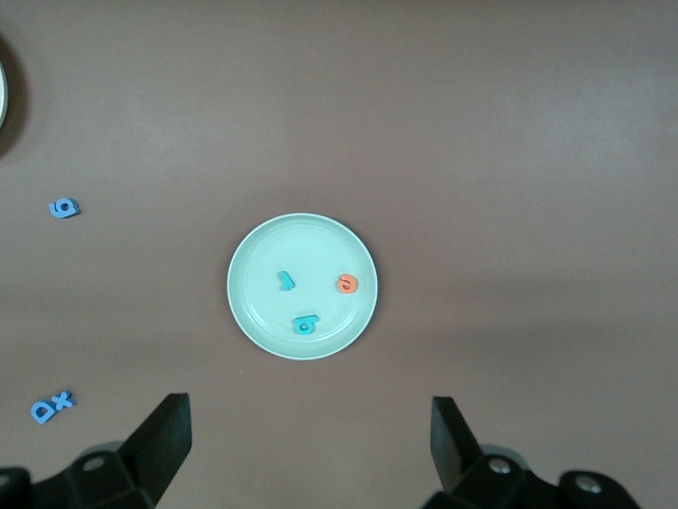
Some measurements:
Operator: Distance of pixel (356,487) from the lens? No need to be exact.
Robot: The camera is 61 centimeters from pixel (356,487).
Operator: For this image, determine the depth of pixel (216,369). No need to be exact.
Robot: Around 59 centimeters.
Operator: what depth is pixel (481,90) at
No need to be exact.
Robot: Estimated at 52 centimeters.
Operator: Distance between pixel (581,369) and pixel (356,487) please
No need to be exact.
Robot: Roughly 37 centimeters in a straight line.
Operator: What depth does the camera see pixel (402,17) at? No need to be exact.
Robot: 51 centimeters from the camera.
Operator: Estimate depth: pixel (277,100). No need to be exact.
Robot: 53 centimeters or so.
